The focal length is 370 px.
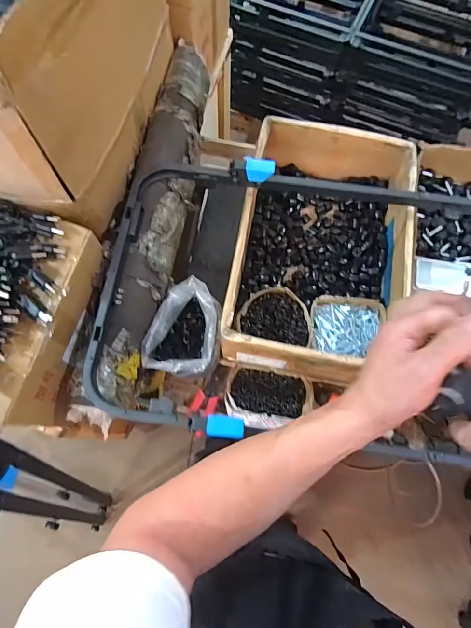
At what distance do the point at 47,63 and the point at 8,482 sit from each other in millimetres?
645

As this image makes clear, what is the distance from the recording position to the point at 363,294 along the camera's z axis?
2.807 ft

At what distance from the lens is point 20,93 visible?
461 mm

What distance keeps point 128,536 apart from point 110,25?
0.713 metres

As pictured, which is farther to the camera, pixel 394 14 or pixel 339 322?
pixel 394 14

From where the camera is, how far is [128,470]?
1338mm

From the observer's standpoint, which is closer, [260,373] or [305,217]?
[260,373]

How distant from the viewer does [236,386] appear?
31.41 inches

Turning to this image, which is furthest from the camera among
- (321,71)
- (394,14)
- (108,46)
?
(394,14)

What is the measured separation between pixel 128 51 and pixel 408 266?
0.652 metres

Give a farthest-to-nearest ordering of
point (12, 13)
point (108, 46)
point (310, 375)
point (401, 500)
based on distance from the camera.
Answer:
point (401, 500), point (310, 375), point (108, 46), point (12, 13)

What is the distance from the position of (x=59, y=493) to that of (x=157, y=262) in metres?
0.614

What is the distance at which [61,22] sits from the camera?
1.602 feet

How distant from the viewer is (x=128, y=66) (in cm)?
67.7

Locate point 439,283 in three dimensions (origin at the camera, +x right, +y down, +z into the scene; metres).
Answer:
(0.437, -0.064, 0.796)

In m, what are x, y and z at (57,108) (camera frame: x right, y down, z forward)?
(-0.256, -0.295, 0.535)

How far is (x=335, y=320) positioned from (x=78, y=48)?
0.652 meters

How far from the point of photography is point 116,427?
1311mm

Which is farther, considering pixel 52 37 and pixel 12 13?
pixel 52 37

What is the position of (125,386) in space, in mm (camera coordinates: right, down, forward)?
(-199, 131, 675)

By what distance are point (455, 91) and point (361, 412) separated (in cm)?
164.0

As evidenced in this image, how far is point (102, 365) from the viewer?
2.126 ft

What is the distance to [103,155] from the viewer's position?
0.682 meters
